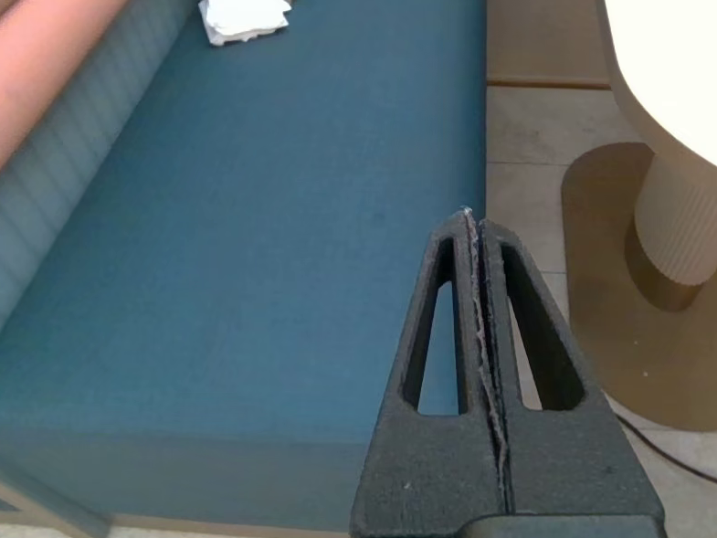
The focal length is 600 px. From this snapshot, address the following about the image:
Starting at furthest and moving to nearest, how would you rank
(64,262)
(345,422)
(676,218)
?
(676,218) > (64,262) > (345,422)

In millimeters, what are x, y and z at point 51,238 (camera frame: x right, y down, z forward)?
(-365, -37, 758)

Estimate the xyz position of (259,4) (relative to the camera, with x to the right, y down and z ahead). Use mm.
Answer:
(-164, -448, 1028)

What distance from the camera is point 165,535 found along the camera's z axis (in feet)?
3.069

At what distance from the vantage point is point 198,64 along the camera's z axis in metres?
0.972

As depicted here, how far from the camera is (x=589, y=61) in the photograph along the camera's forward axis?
1.456 metres

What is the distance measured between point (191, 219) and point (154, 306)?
12.8 centimetres

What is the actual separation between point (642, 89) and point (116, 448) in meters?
0.599

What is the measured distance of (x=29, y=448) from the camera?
0.681 metres

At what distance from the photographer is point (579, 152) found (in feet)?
4.362

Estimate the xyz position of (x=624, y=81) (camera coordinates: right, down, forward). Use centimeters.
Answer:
(18.2, -12.8, 39.3)

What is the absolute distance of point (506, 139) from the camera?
54.22 inches

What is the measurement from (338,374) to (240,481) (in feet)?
0.653

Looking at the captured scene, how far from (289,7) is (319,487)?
2.589 feet

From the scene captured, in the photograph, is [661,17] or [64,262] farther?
[64,262]

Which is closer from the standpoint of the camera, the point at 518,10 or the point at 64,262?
the point at 64,262

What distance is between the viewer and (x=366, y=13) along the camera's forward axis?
1021mm

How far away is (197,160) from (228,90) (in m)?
0.154

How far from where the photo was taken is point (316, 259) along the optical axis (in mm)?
699

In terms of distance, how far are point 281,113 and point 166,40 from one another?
27.0 cm

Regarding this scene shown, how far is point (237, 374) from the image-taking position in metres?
0.621

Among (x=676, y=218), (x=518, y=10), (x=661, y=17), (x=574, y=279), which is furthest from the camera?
(x=518, y=10)

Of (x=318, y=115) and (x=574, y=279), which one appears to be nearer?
(x=318, y=115)
